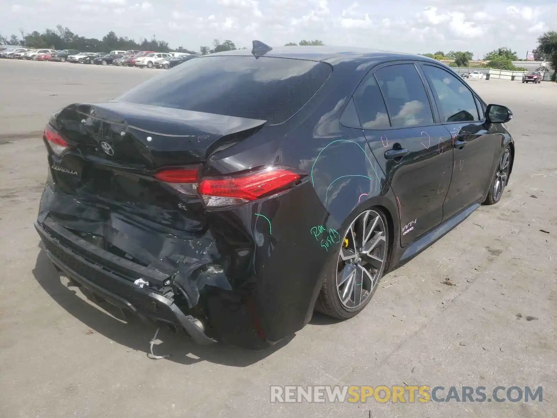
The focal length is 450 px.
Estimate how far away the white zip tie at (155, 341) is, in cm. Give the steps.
Edges: (157, 327), (157, 360)
Physical size ≈ 18.5 cm
Apparent size = 360 - 327 = 33 px
Depth = focal length · physical size / apparent size = 450 · 18.5 / 33 = 252.3 cm
